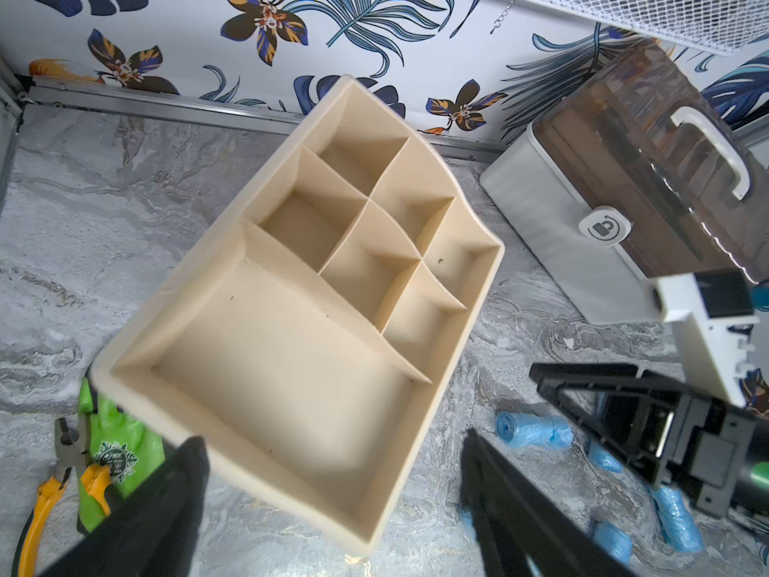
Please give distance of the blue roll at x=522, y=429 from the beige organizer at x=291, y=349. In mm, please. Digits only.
401
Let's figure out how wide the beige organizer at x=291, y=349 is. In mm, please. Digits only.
209
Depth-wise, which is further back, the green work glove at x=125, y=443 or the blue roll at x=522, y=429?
blue roll
